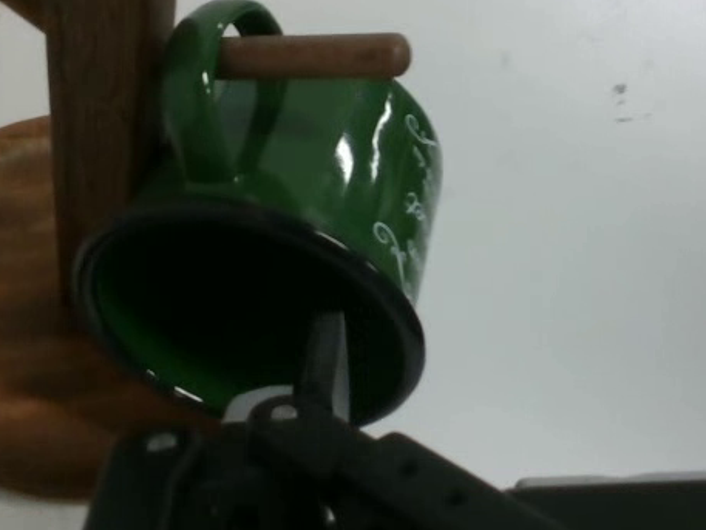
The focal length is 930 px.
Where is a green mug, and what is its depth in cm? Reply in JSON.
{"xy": [281, 212], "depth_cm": 21.1}
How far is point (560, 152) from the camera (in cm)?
44.1
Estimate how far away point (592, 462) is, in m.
0.36
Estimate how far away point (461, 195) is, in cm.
40.9
